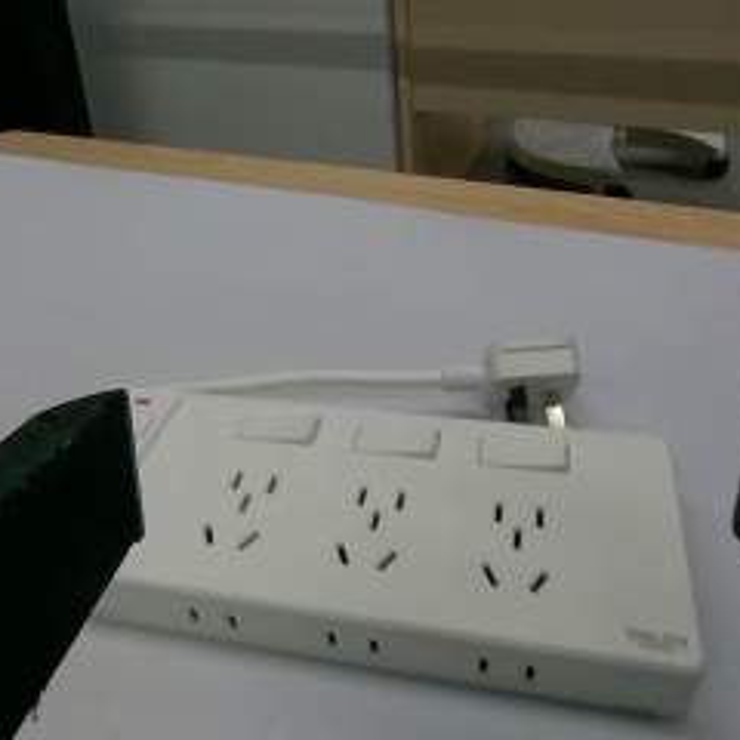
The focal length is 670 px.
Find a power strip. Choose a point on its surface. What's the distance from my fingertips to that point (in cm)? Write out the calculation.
Where the fingertips would meet: at (431, 408), depth ~ 11.2 cm
Power strip: at (405, 544), depth ~ 20.3 cm
Forward = object depth - fingertip depth = 20.3 - 11.2 = 9.1 cm
Right of the fingertips ~ -0.1 cm
Down from the fingertips ~ 4.6 cm
Distance = sqrt(forward**2 + right**2 + down**2) = sqrt(9.1**2 + (-0.1)**2 + 4.6**2) = 10.2 cm
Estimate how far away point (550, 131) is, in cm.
190.1
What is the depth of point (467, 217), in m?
0.423
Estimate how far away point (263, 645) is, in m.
0.203
